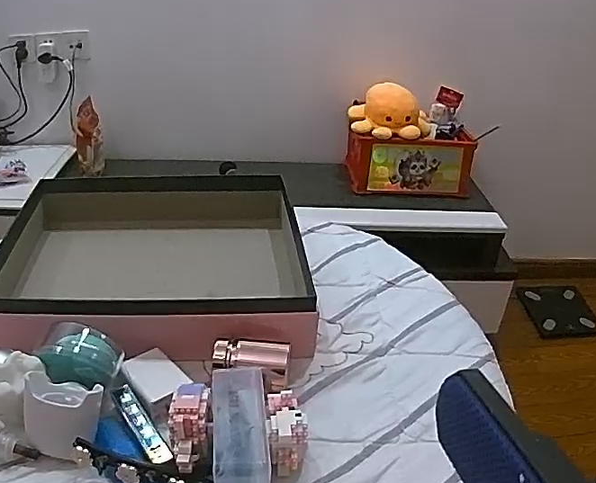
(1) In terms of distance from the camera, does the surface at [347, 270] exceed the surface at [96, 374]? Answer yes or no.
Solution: Yes.
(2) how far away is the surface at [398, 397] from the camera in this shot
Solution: 16.1 inches.
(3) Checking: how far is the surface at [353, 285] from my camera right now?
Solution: Estimated at 21.1 inches.
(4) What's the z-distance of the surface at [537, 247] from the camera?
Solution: It's about 71.1 inches away.
